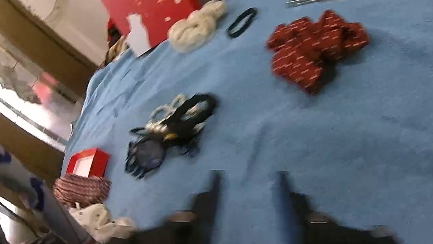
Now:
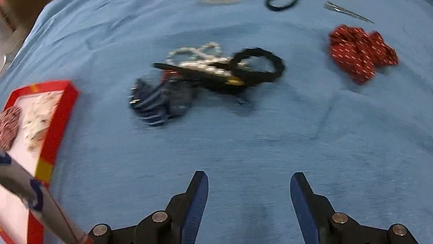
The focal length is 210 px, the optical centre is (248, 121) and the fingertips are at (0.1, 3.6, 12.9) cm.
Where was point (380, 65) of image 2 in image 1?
[343, 55]
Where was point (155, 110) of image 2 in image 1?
[133, 167]
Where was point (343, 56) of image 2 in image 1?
[281, 66]
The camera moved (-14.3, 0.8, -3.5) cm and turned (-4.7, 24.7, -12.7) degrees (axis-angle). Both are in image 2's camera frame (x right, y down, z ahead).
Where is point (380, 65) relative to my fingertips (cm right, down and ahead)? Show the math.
Match in image 1: (343, 55)
Lens distortion: too large to triangulate
Depth ≈ 21.3 cm
Right of the camera ≈ 16.1 cm
Down from the camera ≈ -6.9 cm
From the fingertips = (right, down, depth) - fingertips = (16.1, -6.9, 21.3) - (0.1, 3.6, 12.9) = (16.0, -10.5, 8.4) cm
Would the fingertips close on that exact spot? no
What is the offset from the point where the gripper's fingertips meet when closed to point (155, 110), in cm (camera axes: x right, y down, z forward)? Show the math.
Match in image 1: (133, 167)
Lens distortion: too large to triangulate
Depth ≈ 18.8 cm
Right of the camera ≈ -9.0 cm
Down from the camera ≈ -1.1 cm
From the fingertips = (right, down, depth) - fingertips = (-9.0, -1.1, 18.8) - (0.1, 3.6, 12.9) = (-9.1, -4.7, 5.9) cm
Would the fingertips close on that exact spot? no
